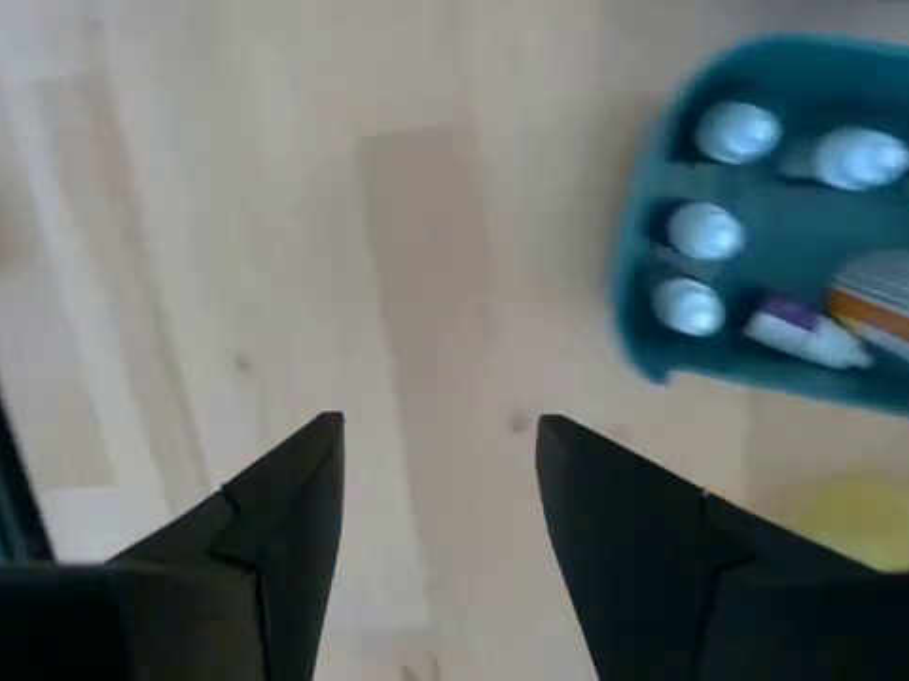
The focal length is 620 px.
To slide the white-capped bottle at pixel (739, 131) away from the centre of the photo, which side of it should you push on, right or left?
left

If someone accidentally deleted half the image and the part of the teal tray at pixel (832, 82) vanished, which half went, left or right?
right

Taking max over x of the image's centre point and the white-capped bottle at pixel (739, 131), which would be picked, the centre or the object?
the object

